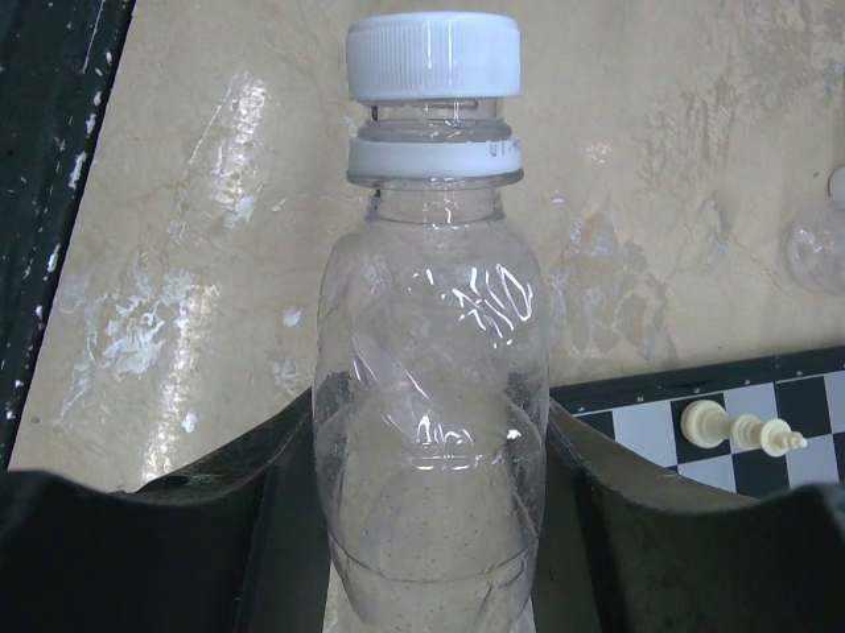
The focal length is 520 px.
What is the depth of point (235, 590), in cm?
6.3
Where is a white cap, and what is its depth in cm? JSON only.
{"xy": [436, 53], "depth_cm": 7.7}
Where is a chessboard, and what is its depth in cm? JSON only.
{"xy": [796, 388], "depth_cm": 30.3}
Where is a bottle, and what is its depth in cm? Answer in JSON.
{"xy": [432, 372], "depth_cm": 8.6}
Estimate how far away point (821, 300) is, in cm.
33.6
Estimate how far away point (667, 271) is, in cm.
31.2
